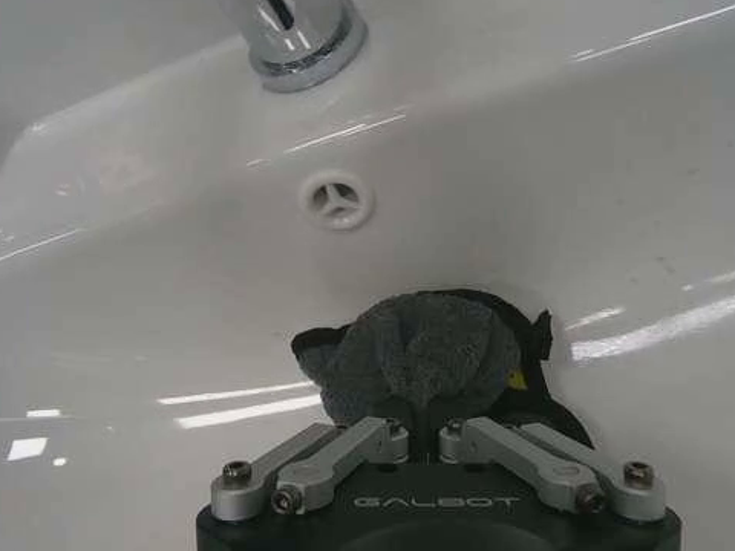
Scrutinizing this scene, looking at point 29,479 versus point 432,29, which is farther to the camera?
point 29,479

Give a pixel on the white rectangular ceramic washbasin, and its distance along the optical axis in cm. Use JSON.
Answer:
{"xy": [700, 132], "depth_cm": 20.4}

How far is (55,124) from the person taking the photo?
319 millimetres

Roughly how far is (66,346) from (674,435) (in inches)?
10.95

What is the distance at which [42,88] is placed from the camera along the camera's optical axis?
0.307 m

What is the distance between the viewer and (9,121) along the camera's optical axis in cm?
31.7

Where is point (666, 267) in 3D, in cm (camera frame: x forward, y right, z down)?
(23.6, 12.0, -0.3)

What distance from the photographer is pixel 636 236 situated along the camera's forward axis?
23.4 centimetres

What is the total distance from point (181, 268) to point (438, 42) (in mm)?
145

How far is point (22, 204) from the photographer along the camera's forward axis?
29.2 cm

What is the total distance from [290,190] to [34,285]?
137mm

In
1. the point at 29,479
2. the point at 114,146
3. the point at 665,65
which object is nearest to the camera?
the point at 665,65

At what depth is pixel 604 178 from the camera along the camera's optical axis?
8.68 inches

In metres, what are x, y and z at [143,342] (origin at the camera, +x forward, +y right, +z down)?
(0.295, -0.110, 0.033)

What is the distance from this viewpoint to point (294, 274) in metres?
0.266

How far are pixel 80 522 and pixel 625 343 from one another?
276 mm

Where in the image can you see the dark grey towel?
(417, 349)

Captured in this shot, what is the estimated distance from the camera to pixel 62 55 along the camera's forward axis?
11.60 inches

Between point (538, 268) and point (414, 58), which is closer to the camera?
point (414, 58)
